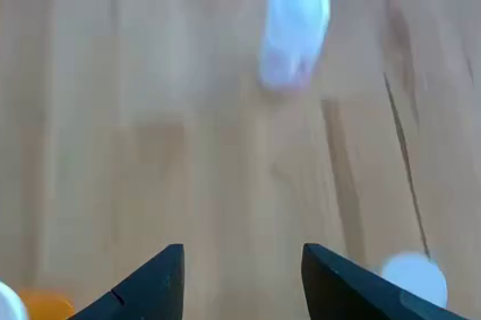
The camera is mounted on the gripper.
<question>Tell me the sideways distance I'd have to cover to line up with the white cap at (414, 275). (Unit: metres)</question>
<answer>Right 0.07 metres.</answer>
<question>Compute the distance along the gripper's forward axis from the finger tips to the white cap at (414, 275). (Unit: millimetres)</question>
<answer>31 millimetres.</answer>
